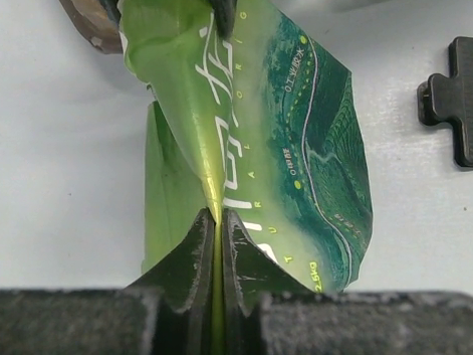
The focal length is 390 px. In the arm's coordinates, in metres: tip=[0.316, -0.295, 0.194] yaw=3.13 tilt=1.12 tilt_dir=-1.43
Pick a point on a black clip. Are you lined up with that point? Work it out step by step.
Black clip: pixel (451, 100)
Spot straight below the gripper: (218, 205)
Gap right in the picture: about 0.125 m
Gap up in the picture: about 0.088 m
Picture right, in the arm's axes = (cos(yaw), sin(yaw)) = (cos(3.13), sin(3.13)) = (-1.000, 0.012)
Picture up, in the arm's axes = (-sin(yaw), cos(yaw)) = (-0.012, -1.000)
Move = gap right * picture right + gap up * picture up = 0.125 * (-1.000, 0.012) + 0.088 * (-0.012, -1.000) = (-0.126, -0.086) m
New position = tip + move = (0.316, -0.295) + (-0.126, -0.086) = (0.190, -0.381) m
Distance to move = sqrt((-0.126)^2 + (-0.086)^2) = 0.153 m
Lined up (within 0.02 m)? 0.153 >= 0.02, so no
